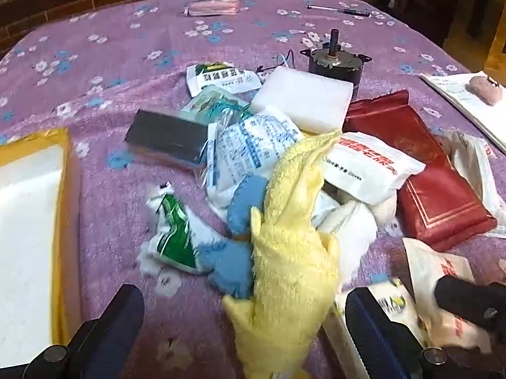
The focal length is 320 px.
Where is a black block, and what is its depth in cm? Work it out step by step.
Pixel: (167, 137)
Edge pixels: (161, 154), (175, 115)
Apparent size = √((175 - 161)² + (154 - 115)²) = 41 px
True size ≈ 3.3 cm
Distance from the camera = focal length × true size / apparent size = 320 × 3.3 / 41 = 25.8 cm
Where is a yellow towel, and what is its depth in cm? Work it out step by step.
Pixel: (290, 266)
Edge pixels: (225, 311), (330, 308)
Apparent size = √((330 - 225)² + (311 - 308)²) = 105 px
True size ≈ 4.8 cm
Distance from the camera = focal length × true size / apparent size = 320 × 4.8 / 105 = 14.6 cm
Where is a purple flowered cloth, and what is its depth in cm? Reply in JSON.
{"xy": [123, 44], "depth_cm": 43.9}
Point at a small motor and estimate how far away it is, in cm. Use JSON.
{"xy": [333, 59], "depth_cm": 28.1}
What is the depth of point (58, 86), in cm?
36.2
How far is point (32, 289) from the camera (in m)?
0.180
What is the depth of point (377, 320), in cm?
8.9
